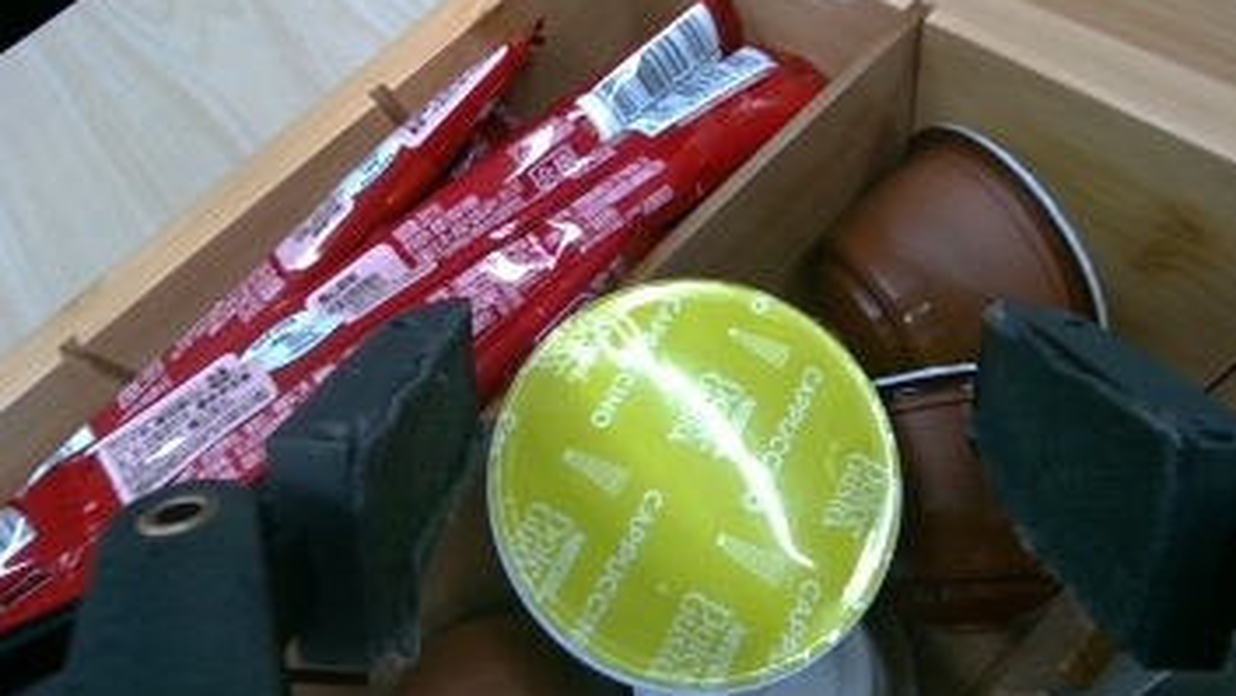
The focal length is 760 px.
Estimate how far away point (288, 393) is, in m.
0.110
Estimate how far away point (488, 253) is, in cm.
12.2
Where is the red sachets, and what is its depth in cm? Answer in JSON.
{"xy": [442, 257], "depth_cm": 12.3}
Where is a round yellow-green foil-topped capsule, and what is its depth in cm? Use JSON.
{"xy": [698, 480], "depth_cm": 9.6}
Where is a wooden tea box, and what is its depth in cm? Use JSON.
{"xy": [1178, 204], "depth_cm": 10.9}
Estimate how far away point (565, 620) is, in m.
0.091
